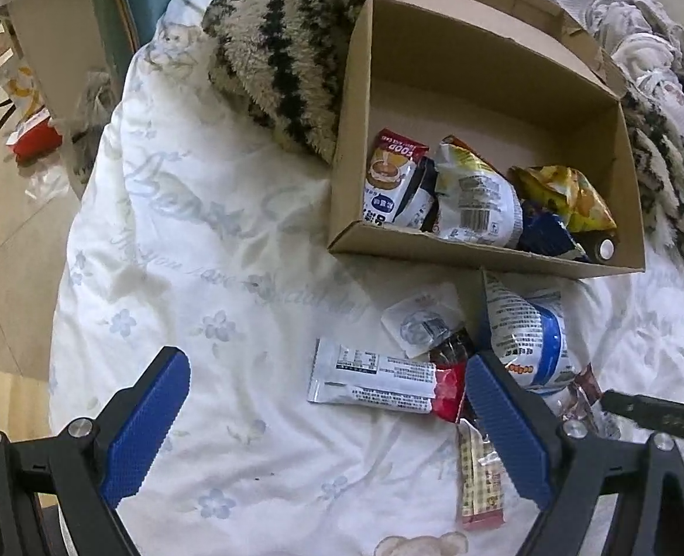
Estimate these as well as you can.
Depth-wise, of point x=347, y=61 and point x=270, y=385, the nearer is point x=270, y=385.
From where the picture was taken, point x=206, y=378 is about 22.1 centimeters away.
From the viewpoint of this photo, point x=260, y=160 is 30.5 centimeters away.
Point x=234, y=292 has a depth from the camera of 24.8 centimeters.
